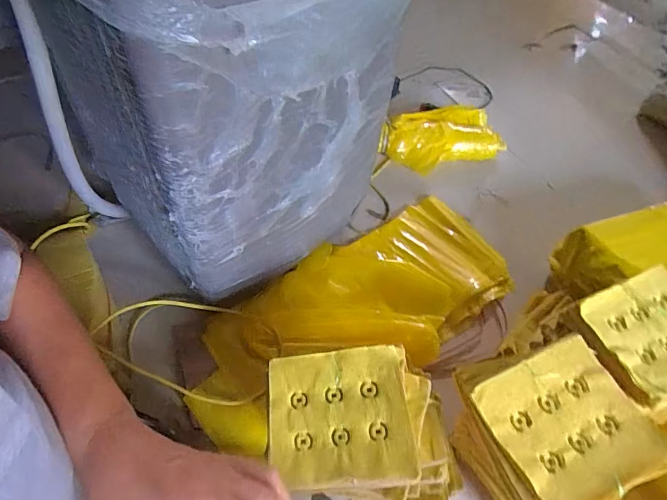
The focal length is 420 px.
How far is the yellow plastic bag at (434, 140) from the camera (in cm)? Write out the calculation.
Opposite edges: (379, 153), (491, 126)
True size ≈ 33.0 cm
Size in pixels = √((491 − 379)² + (153 − 126)²) = 115 px
Distance = focal length × true size / size in pixels = 420 × 33.0 / 115 = 120.5 cm
